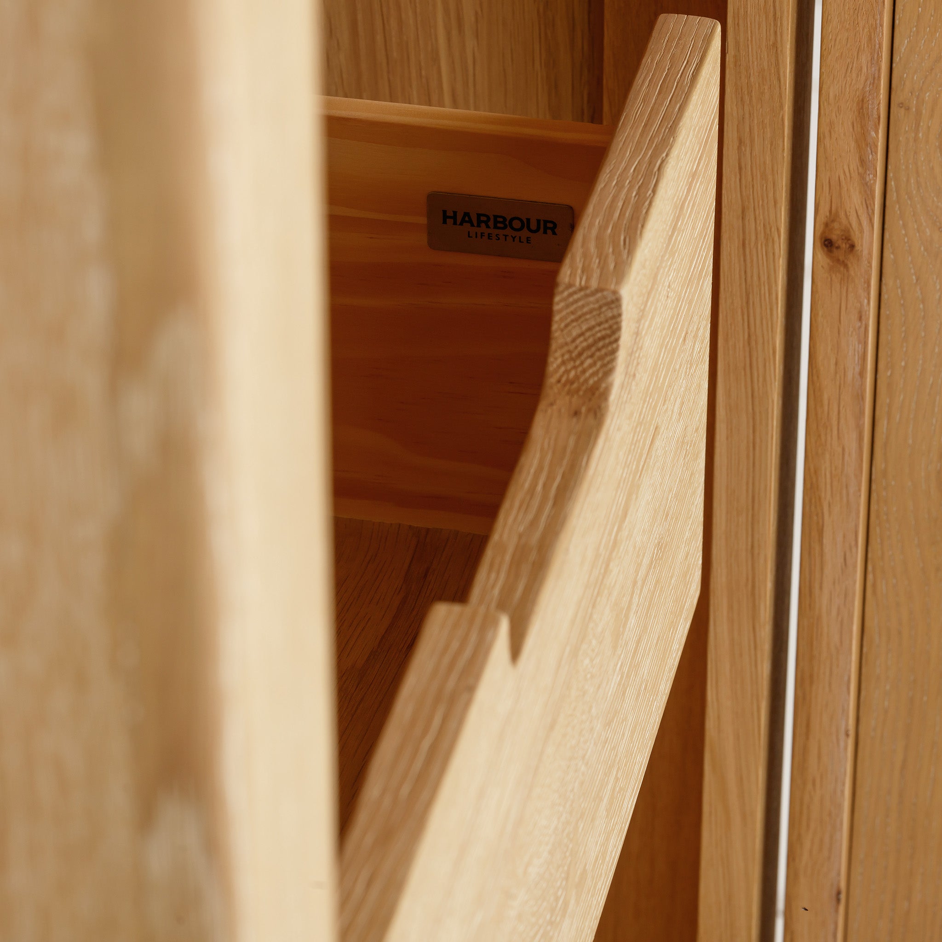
viewer distance to the metal brand label (m)	0.621
longest extent of the metal brand label (m)	0.048
